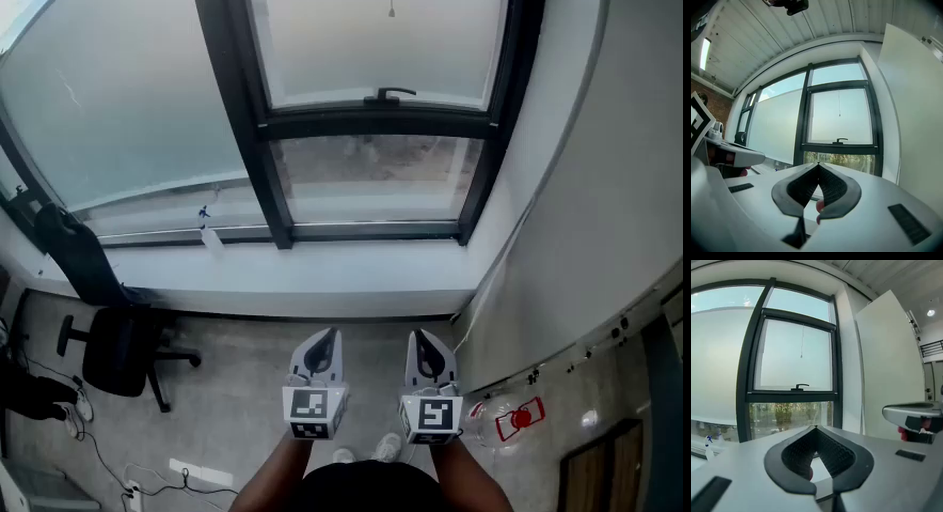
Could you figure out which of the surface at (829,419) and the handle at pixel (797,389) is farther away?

the surface at (829,419)

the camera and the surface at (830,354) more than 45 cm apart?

yes

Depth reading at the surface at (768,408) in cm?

75.2 cm

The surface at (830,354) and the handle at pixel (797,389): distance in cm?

55.9 cm

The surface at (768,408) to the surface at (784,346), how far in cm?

62.3 cm

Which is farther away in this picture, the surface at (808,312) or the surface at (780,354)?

the surface at (808,312)

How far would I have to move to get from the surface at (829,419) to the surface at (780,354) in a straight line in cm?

90.0 cm

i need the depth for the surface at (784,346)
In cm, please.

81.9 cm

